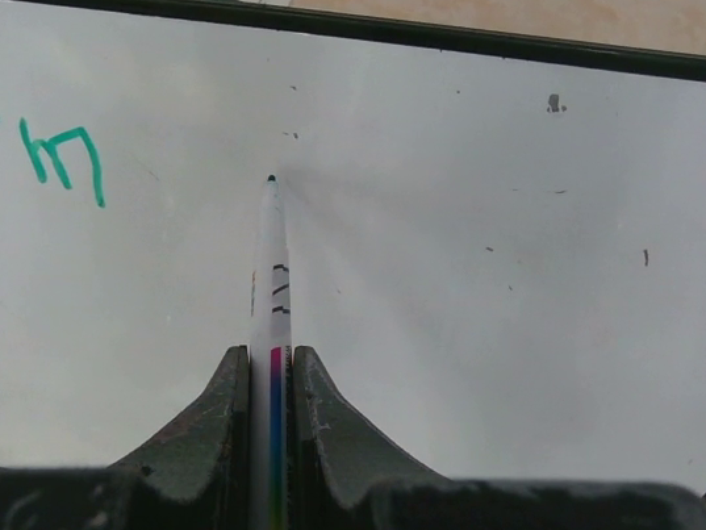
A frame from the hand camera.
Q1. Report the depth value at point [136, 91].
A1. 0.175 m.

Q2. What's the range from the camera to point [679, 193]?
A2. 0.177 m.

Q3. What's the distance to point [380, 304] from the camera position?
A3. 0.216 m.

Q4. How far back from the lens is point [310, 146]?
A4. 0.180 m.

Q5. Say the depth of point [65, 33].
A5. 0.166 m.

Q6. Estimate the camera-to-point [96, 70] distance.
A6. 0.171 m.

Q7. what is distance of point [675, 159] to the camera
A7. 0.171 m.

